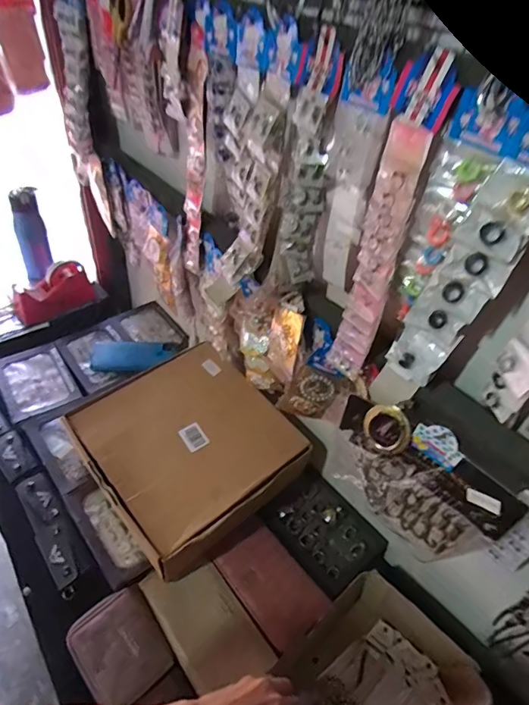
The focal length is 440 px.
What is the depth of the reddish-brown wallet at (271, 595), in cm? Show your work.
Edge pixels: (232, 534), (311, 629)
Real size ≈ 16.9 cm
Size in pixels = √((311 − 232)² + (629 − 534)²) = 124 px
Distance from the camera = focal length × real size / size in pixels = 440 × 16.9 / 124 = 60.0 cm
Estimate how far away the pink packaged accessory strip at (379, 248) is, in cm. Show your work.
Edge pixels: (413, 123), (343, 374)
Real size ≈ 23.1 cm
Size in pixels = √((413 − 343)² + (374 − 123)²) = 261 px
Distance from the camera = focal length × real size / size in pixels = 440 × 23.1 / 261 = 38.9 cm
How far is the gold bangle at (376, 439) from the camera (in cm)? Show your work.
Edge pixels: (386, 405), (386, 454)
Real size ≈ 5.0 cm
Size in pixels = 454 − 405 = 49 px
Distance from the camera = focal length × real size / size in pixels = 440 × 5.0 / 49 = 44.9 cm
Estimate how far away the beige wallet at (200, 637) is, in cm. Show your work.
Edge pixels: (151, 573), (218, 688)
Real size ≈ 17.4 cm
Size in pixels = √((218 − 151)² + (688 − 573)²) = 133 px
Distance from the camera = focal length × real size / size in pixels = 440 × 17.4 / 133 = 57.6 cm
